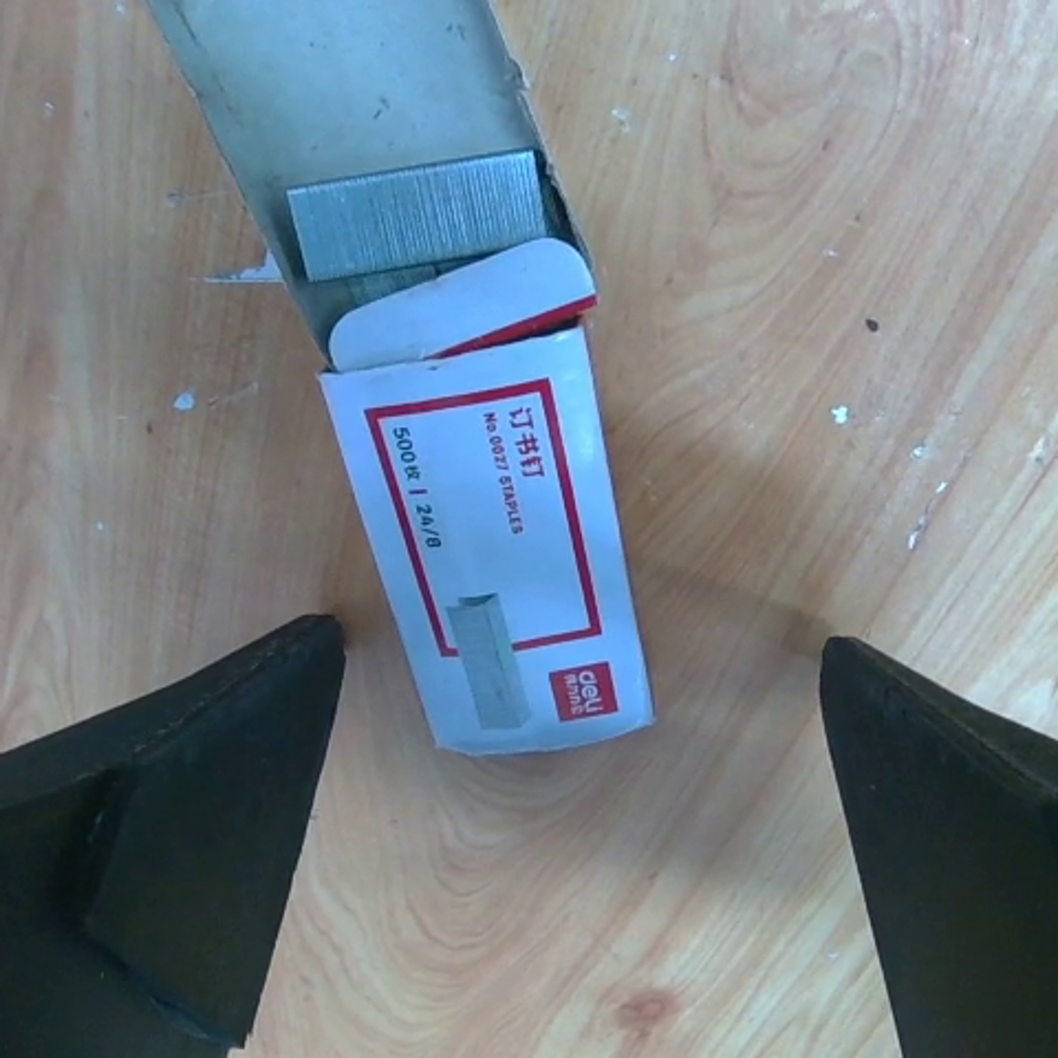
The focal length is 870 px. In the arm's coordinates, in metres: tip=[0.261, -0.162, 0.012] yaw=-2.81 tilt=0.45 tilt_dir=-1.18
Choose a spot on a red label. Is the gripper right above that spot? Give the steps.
Red label: pixel (583, 693)
Going straight down, the gripper lands at: (575, 643)
Offset right in the picture ≈ 0.002 m
Offset up in the picture ≈ -0.004 m
Picture right, in the arm's axes = (cos(yaw), sin(yaw)) = (cos(-2.81), sin(-2.81)) = (-0.946, -0.326)
Picture up, in the arm's axes = (-sin(yaw), cos(yaw)) = (0.326, -0.946)
Move = offset right × picture right + offset up × picture up = 0.002 × (-0.946, -0.326) + (-0.004) × (0.326, -0.946) = (-0.003, 0.003) m
Goal = tip + move = (0.261, -0.162) + (-0.003, 0.003) = (0.258, -0.159) m
Length of the move = √((-0.003)² + 0.003²) = 0.004 m
Lined up (within 0.02 m)? 0.004 < 0.02, so yes
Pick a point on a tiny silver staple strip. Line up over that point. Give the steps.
Tiny silver staple strip: pixel (470, 208)
Going straight down, the gripper lands at: (575, 643)
Offset right in the picture ≈ -0.015 m
Offset up in the picture ≈ 0.071 m
Picture right, in the arm's axes = (cos(yaw), sin(yaw)) = (cos(-2.81), sin(-2.81)) = (-0.946, -0.326)
Picture up, in the arm's axes = (-sin(yaw), cos(yaw)) = (0.326, -0.946)
Move = offset right × picture right + offset up × picture up = -0.015 × (-0.946, -0.326) + 0.071 × (0.326, -0.946) = (0.037, -0.062) m
Goal = tip + move = (0.261, -0.162) + (0.037, -0.062) = (0.298, -0.224) m
Length of the move = √(0.037² + (-0.062)²) = 0.072 m
Lined up to begin with (within 0.02 m)? 0.072 ≥ 0.02, so no
